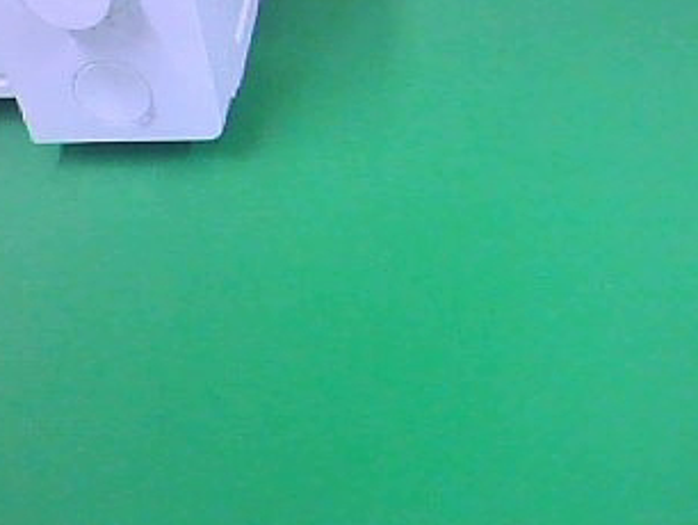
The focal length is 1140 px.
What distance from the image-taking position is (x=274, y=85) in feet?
1.894

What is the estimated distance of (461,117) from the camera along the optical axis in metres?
0.549

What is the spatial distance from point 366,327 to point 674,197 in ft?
0.499

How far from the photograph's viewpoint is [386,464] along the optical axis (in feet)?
1.375

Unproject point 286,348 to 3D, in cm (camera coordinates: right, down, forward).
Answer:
(-2.5, 3.5, 46.1)

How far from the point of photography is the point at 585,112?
0.546 metres

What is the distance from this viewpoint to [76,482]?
426mm

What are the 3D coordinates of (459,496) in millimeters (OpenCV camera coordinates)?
(40, 84, 408)

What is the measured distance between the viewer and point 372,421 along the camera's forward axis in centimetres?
43.3

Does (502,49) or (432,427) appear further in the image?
(502,49)

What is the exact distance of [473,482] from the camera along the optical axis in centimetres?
41.1

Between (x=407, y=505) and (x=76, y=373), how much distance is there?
148 millimetres

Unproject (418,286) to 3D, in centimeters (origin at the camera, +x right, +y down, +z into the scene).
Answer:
(2.9, 1.0, 47.9)

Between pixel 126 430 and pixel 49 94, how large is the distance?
168 mm

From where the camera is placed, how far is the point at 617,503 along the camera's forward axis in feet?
1.317

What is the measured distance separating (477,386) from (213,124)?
180 mm

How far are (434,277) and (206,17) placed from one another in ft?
0.490

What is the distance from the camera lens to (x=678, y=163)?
51.7 cm

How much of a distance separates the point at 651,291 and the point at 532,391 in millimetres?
72

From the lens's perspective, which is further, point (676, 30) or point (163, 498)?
point (676, 30)

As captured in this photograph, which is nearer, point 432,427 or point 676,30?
point 432,427
